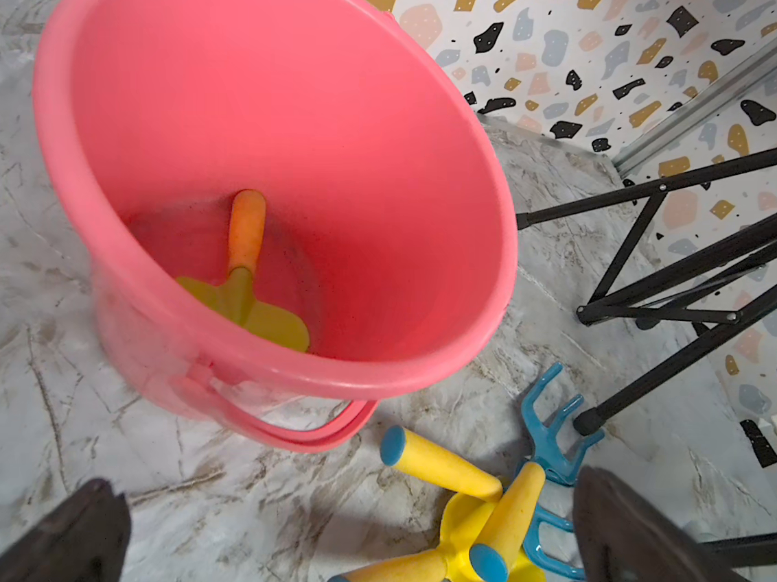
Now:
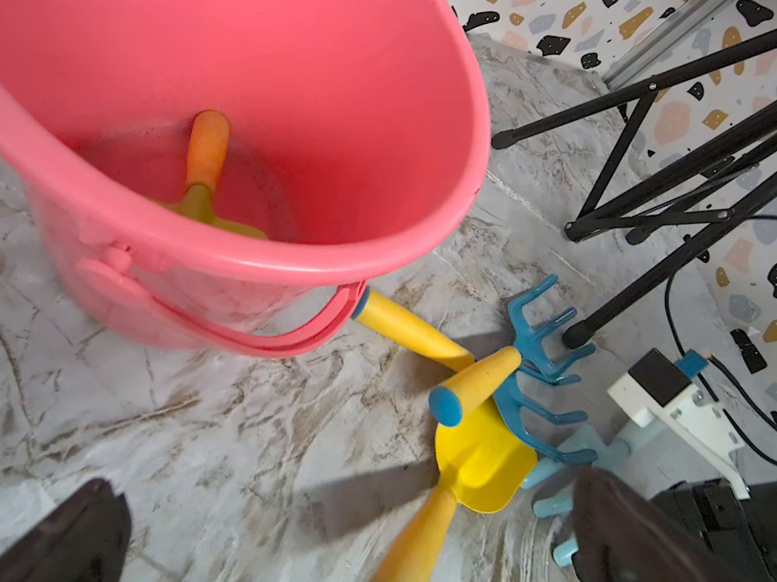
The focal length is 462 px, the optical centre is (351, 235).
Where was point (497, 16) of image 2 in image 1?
[514, 102]
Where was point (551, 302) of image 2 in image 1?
[562, 385]
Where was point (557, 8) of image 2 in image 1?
[570, 98]
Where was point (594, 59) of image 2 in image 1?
[605, 144]
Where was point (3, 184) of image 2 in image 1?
[59, 253]
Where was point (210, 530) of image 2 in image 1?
out of view
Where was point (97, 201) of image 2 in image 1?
[192, 326]
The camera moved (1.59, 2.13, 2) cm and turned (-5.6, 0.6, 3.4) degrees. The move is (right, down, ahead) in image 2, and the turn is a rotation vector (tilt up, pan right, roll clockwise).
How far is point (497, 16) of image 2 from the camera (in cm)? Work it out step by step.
Match in image 1: (514, 102)
Lens distortion: small, but non-square pixels can throw off triangulation
Depth by eye ≈ 62.3 cm
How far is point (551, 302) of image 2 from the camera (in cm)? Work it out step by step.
Match in image 1: (562, 385)
Lens distortion: small, but non-square pixels can throw off triangulation
Depth by eye ≈ 45.3 cm
